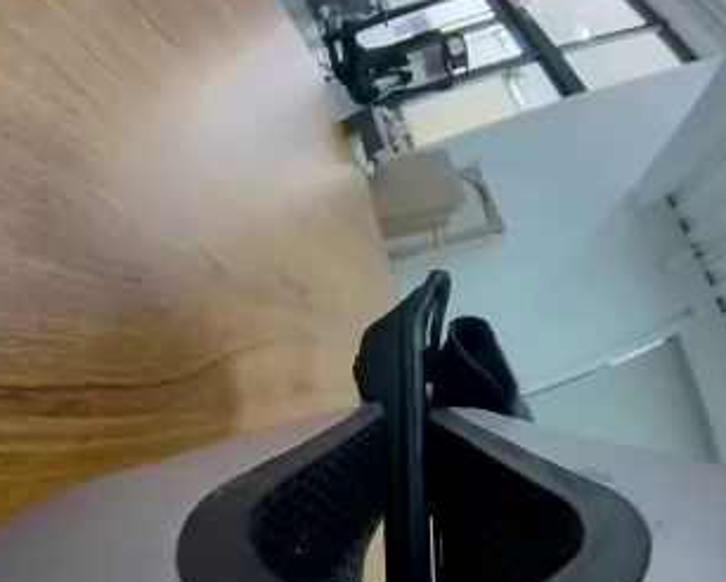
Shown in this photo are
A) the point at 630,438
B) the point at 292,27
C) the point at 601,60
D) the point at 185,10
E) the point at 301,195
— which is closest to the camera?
the point at 185,10

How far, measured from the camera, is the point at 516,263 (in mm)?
2589

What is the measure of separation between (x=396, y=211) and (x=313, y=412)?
242.9 centimetres

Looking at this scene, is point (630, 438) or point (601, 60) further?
point (601, 60)

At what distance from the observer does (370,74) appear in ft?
6.180

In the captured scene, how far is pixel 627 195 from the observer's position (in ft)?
7.801

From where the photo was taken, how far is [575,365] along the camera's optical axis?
2409 millimetres

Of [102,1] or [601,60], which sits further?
[601,60]

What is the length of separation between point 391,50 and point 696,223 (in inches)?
99.57

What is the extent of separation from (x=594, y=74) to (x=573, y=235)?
75.61 inches

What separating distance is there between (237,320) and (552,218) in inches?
112.21

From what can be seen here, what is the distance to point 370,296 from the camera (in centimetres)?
60.8

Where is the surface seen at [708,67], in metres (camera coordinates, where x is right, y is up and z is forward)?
(3.415, 2.096, 2.165)

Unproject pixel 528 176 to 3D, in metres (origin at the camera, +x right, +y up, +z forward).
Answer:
(1.347, 0.914, 2.621)

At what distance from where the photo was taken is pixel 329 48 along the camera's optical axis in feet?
10.950

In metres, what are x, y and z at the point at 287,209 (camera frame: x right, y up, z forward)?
(-0.081, 0.085, 0.371)

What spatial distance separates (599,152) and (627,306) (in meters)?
1.297

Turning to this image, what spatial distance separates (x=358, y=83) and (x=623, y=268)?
2361 millimetres

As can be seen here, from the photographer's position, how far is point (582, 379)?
2.438 meters

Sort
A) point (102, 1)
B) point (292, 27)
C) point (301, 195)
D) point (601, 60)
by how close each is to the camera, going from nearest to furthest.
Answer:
point (102, 1)
point (301, 195)
point (292, 27)
point (601, 60)

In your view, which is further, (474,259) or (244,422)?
(474,259)

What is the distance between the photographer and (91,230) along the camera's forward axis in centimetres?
13.7

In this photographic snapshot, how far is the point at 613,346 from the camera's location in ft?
7.665
